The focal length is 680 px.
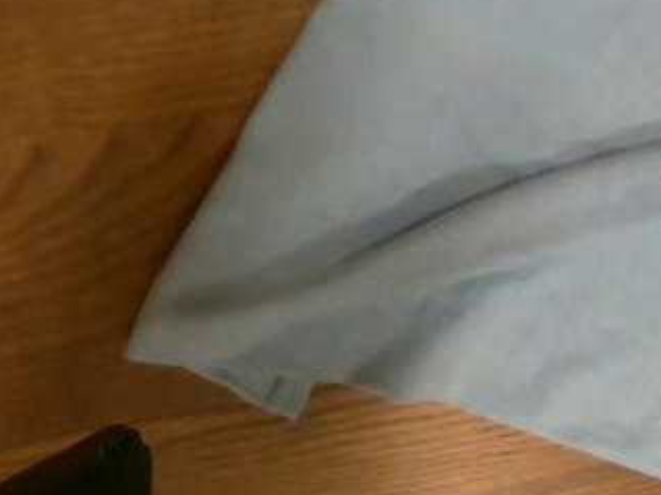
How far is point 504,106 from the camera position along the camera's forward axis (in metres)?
0.274

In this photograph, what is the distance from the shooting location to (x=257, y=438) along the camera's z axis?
31.0cm

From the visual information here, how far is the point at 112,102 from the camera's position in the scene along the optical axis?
0.927 ft

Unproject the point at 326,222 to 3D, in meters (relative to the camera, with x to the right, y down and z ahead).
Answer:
(0.000, -0.011, 0.288)

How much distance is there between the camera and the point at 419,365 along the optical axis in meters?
0.299

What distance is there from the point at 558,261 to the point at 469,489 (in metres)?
0.115

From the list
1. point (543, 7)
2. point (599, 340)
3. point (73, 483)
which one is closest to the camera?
point (73, 483)

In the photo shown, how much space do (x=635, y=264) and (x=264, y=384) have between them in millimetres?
172

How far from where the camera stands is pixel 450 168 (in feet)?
0.919

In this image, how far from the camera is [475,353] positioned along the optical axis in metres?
0.296

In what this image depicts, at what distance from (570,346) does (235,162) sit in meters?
0.167

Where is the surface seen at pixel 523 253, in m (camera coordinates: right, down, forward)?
(0.085, 0.003, 0.286)

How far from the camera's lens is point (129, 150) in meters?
0.286

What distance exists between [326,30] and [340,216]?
0.076 m

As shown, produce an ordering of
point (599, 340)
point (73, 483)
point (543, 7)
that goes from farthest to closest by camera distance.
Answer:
point (599, 340) → point (543, 7) → point (73, 483)

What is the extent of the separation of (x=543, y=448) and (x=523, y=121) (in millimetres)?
152

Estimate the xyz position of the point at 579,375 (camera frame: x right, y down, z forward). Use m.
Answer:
(0.114, 0.060, 0.296)

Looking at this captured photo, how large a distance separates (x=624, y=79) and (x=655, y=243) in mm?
75

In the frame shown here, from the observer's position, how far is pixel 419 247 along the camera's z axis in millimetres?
288

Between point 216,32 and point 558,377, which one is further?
point 558,377

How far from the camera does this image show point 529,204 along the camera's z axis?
0.922 feet

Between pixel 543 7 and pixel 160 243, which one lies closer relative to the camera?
pixel 543 7

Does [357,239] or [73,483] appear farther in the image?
[357,239]
